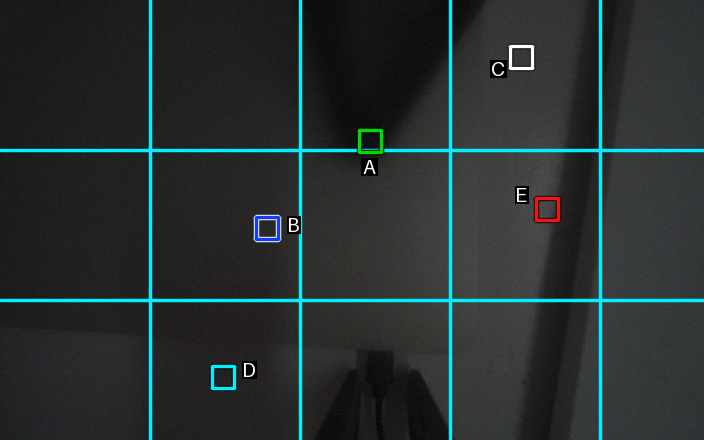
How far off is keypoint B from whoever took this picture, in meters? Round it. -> Its depth is about 0.10 meters.
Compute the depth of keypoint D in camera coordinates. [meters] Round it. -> Roughly 0.11 meters.
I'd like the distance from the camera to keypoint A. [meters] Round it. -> Looks like 0.08 meters.
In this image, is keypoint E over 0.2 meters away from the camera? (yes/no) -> no
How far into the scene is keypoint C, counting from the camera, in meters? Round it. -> Looks like 0.09 meters.
